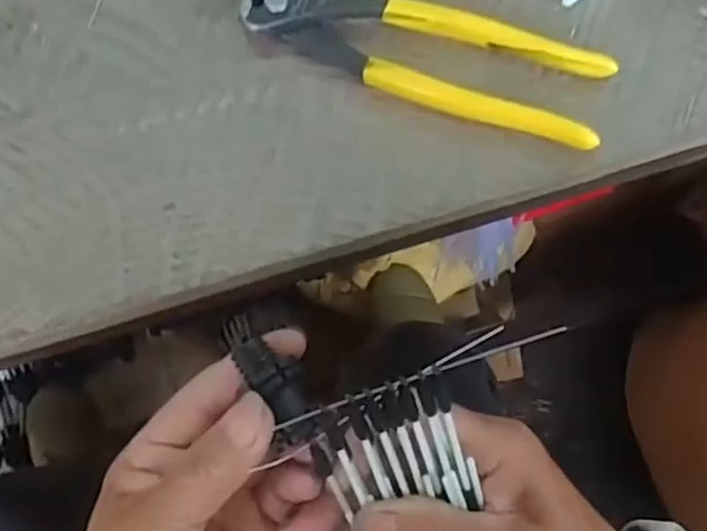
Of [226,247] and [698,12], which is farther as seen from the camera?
[698,12]

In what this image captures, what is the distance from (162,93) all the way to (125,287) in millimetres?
92

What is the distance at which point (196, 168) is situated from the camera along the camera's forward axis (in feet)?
1.011

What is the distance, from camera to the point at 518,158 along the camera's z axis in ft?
1.012

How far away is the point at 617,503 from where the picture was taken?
3.297 feet

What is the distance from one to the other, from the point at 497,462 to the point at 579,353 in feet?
2.888

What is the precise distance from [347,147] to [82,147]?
0.115 metres

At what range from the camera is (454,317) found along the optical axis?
97.4 cm

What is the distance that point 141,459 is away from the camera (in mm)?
248

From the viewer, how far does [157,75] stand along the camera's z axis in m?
0.325

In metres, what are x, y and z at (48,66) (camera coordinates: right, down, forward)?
(-0.137, -0.089, 0.327)

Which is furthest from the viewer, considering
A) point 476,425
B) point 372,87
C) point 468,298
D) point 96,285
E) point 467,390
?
point 468,298

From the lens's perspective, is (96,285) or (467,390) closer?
(96,285)

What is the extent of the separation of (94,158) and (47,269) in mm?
53

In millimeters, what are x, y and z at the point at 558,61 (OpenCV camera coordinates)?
(93, -92, 323)

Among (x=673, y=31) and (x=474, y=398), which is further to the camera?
(x=474, y=398)

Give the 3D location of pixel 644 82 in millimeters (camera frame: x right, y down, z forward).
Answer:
(134, -84, 325)

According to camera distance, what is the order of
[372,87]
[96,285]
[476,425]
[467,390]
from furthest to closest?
[467,390]
[372,87]
[96,285]
[476,425]

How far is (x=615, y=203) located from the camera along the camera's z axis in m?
1.028

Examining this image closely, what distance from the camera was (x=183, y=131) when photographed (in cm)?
31.5

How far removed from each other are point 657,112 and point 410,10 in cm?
12.1

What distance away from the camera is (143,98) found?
321 millimetres

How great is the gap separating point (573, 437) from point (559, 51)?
33.67 inches
